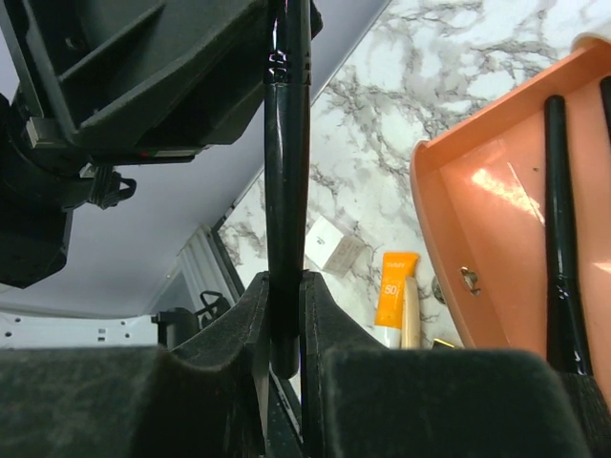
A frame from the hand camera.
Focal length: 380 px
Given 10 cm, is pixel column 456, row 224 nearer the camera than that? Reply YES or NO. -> NO
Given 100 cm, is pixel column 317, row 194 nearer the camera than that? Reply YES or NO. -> YES
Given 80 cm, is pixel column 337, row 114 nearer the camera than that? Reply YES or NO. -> YES
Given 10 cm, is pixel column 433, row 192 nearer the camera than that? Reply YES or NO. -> NO
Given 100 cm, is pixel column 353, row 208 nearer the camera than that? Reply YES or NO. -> YES
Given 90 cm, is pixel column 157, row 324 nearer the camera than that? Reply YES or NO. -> YES
